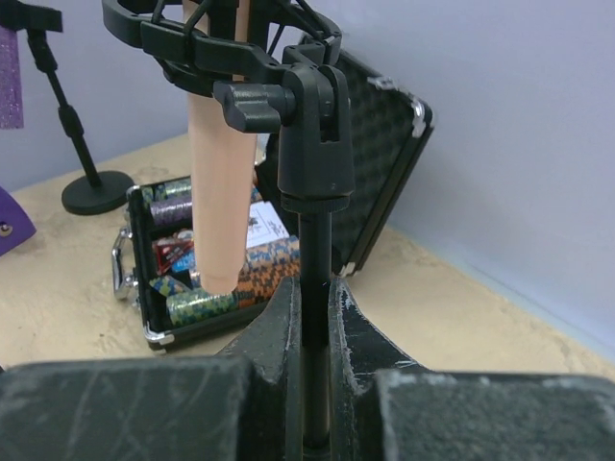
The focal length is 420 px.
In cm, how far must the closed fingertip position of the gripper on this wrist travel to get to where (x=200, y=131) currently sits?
10.0

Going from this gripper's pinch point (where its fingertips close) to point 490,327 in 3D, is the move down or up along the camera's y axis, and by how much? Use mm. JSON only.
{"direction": "down", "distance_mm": 81}

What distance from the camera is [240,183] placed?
213 mm

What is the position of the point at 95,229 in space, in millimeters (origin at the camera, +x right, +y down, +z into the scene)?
(-309, -2, 615)

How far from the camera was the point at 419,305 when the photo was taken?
1.606 feet

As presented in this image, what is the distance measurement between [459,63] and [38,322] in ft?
1.858

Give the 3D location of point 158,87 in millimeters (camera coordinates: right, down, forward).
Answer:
(-296, -282, 836)

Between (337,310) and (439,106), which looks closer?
(337,310)

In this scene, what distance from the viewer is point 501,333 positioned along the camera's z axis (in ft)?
1.493

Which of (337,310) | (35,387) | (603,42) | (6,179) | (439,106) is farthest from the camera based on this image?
(6,179)

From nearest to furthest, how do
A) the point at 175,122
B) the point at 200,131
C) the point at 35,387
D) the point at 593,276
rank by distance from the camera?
1. the point at 35,387
2. the point at 200,131
3. the point at 593,276
4. the point at 175,122

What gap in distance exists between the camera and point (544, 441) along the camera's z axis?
30 mm

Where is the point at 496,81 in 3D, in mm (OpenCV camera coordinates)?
(205, -162, 446)

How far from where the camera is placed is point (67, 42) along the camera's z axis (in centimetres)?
70.2

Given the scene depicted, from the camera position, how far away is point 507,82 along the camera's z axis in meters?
0.437

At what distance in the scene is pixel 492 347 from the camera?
1.449ft

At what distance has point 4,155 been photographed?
716mm

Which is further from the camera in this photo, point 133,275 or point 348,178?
point 133,275

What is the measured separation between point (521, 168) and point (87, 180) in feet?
2.031

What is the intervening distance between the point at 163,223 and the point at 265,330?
0.519 metres

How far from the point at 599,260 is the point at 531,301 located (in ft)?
0.312

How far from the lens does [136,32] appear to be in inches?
5.82

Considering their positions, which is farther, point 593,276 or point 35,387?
point 593,276

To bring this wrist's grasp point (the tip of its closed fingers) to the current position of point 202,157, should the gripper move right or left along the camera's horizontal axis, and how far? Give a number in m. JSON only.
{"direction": "left", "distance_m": 0.053}

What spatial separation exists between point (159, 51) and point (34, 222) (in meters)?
0.603

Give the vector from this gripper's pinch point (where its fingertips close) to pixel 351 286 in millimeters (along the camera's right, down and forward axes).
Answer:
(52, 42, 368)

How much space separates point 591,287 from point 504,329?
0.346 ft
